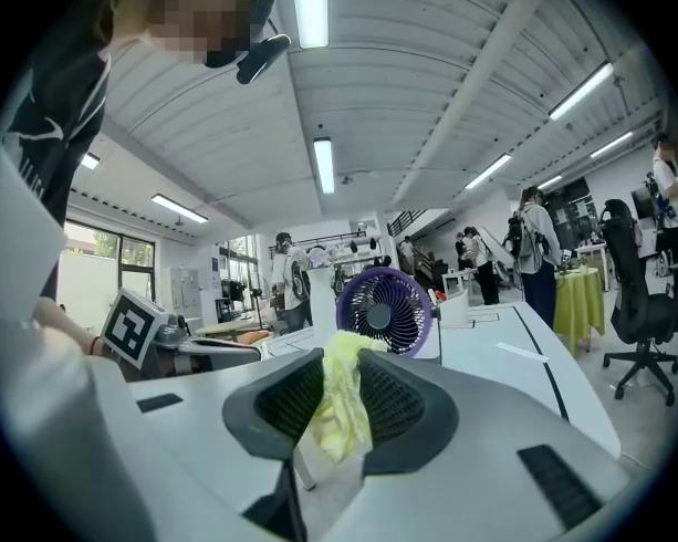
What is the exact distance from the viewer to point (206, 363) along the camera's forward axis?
13.9cm

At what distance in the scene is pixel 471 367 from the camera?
21.3cm

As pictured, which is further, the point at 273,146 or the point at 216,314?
the point at 216,314

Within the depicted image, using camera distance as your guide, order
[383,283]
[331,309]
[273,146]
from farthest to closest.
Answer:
[273,146], [331,309], [383,283]

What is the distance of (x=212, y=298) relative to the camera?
412.5 cm

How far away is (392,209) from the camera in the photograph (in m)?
4.127

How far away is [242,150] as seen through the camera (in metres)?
1.781

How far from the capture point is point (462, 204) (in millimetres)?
3931

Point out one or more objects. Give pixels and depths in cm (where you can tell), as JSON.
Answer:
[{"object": "cloth", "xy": [341, 410]}, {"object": "fan", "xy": [385, 311], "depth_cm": 23.9}]

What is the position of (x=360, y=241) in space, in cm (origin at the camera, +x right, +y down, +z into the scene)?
(47.3, -66.0, 369.4)

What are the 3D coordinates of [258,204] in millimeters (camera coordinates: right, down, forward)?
(-1715, -1412, 3196)

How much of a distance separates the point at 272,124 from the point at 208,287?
14.843 feet

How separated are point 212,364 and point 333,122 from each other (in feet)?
8.195

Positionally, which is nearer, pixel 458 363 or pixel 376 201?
pixel 458 363

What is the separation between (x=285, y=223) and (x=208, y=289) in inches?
116.39

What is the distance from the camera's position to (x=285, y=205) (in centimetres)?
346.8

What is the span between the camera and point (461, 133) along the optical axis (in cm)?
181.0

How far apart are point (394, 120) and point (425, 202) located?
290.8 centimetres
